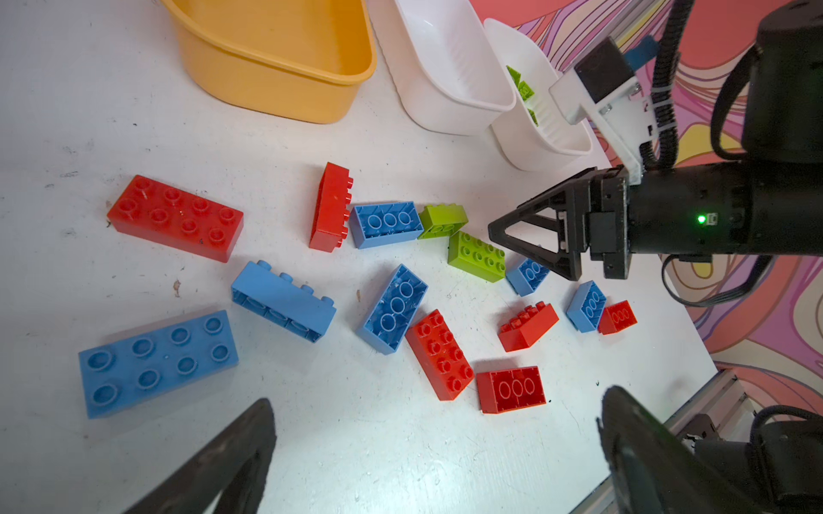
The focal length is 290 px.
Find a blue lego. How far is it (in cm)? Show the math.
Location: (390, 318)
Edges: (378, 300), (411, 321)
Apparent span = √((411 - 378)² + (321 - 300)²) = 39 px
Real span ≈ 3.2 cm
Distance = focal length · real span / apparent span = 290 · 3.2 / 39 = 23.8 cm
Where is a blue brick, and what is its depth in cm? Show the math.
Location: (130, 370)
Edges: (147, 332), (165, 392)
Apparent span = √((165 - 147)² + (392 - 332)²) = 63 px
Real span ≈ 3.1 cm
Distance = focal length · real span / apparent span = 290 · 3.1 / 63 = 14.3 cm
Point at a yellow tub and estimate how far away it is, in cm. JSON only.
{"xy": [270, 72], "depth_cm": 22.4}
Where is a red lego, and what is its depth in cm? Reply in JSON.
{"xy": [158, 213], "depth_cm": 18.1}
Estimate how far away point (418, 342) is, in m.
0.24
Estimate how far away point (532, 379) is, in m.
0.28
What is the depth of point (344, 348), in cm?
22.5
